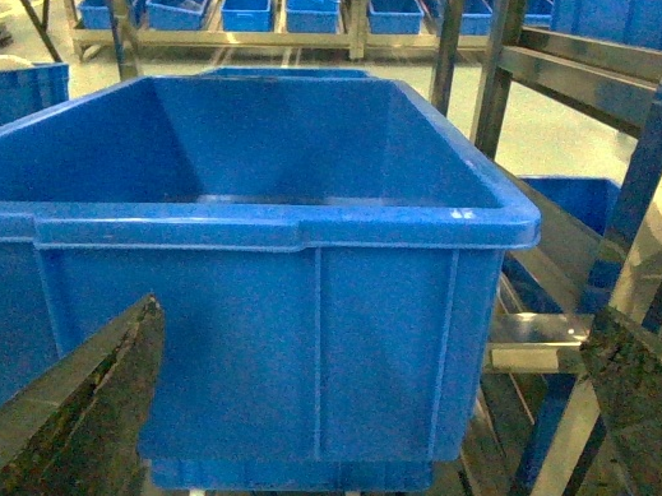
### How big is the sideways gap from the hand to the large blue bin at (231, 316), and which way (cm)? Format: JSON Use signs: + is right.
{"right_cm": -6.1}

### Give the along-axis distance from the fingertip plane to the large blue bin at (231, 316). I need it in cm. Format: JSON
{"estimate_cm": 11.7}

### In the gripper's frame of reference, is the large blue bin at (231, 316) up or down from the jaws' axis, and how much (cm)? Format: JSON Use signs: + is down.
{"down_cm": 11.1}

